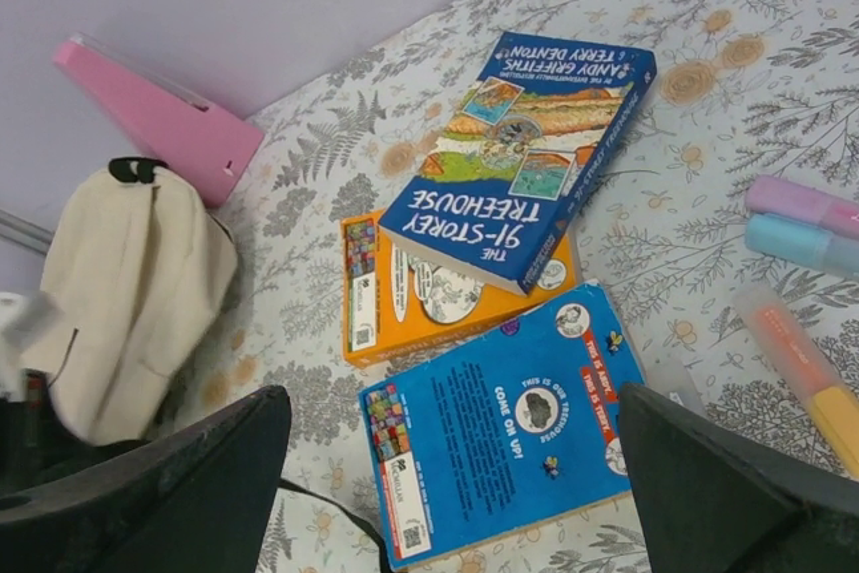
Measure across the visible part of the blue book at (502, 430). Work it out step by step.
Real size ≈ 12.7 cm
Endpoints: (472, 341), (534, 523)
Apparent size = sqrt((534 - 472)^2 + (523 - 341)^2) = 192 px
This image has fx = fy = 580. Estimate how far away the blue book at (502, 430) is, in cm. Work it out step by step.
Distance from the camera = focal length * real size / apparent size = 580 * 12.7 / 192 = 38.4 cm
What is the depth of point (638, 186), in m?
0.414
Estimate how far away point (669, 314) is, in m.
0.369
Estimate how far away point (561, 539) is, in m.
0.352
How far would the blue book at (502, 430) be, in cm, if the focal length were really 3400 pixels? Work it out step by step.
Distance from the camera = focal length * real size / apparent size = 3400 * 12.7 / 192 = 224.9 cm
